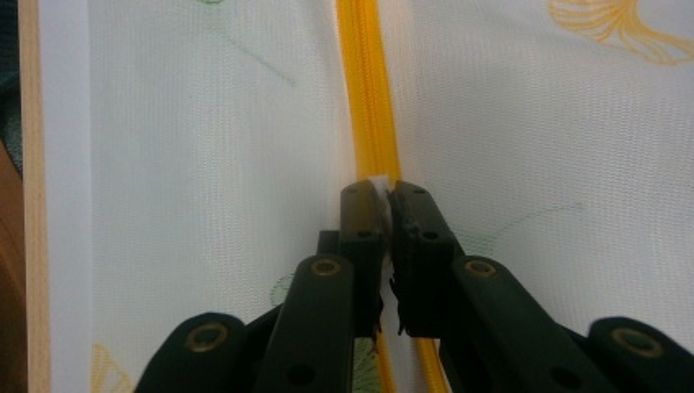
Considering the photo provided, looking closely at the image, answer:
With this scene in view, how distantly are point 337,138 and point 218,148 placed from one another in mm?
43

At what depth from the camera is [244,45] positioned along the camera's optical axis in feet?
0.413

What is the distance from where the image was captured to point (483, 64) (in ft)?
0.428

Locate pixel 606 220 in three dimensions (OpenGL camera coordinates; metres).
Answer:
(0.095, -0.009, -0.128)

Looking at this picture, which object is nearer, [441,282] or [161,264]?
[441,282]

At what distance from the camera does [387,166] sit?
0.394ft

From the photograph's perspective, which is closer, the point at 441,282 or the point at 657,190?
the point at 441,282

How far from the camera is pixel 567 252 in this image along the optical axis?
0.424 ft

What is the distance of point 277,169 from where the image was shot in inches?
4.61

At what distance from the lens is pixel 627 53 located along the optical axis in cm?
13.3

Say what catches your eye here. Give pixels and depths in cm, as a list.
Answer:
- zipper (370,105): 11.6 cm

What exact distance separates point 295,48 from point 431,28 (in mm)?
51

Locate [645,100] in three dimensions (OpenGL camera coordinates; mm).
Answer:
(112, 36, -132)

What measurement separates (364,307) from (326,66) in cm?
7.7

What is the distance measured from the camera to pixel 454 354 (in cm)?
7.3

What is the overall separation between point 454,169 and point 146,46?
117mm

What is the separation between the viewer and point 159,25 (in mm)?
122
